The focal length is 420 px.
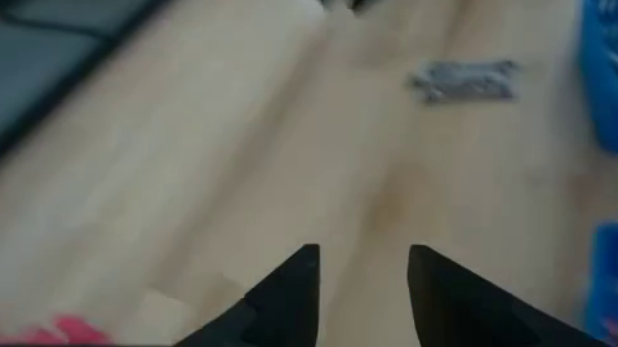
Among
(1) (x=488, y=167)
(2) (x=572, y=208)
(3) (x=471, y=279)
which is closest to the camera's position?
(3) (x=471, y=279)

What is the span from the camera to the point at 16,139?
454 millimetres

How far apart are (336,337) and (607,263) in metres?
0.158

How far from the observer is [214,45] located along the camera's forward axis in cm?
50.7

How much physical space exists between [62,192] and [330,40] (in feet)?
1.013

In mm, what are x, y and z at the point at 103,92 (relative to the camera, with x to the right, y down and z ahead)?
(-234, -93, 493)

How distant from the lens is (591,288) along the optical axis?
18.9 centimetres

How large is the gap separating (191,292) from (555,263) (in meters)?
0.246

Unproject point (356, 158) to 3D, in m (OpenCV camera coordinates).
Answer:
(0.040, -0.013, 0.346)

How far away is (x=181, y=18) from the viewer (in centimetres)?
57.0

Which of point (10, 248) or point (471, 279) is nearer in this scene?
point (471, 279)

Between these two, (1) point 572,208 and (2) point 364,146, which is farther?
(2) point 364,146

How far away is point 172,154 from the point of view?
0.399m

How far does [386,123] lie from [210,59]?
9.25 inches

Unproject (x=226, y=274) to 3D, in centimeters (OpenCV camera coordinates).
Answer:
(-5.9, 7.3, 30.3)

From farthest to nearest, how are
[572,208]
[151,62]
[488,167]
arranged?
1. [151,62]
2. [488,167]
3. [572,208]

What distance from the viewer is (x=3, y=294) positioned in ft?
1.098

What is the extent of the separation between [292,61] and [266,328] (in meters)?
0.417

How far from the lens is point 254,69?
46.0 centimetres

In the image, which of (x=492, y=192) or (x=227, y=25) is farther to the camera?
(x=227, y=25)

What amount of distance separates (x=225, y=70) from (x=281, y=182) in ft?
0.610

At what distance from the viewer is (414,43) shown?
0.428 metres

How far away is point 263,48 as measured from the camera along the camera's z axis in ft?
1.577
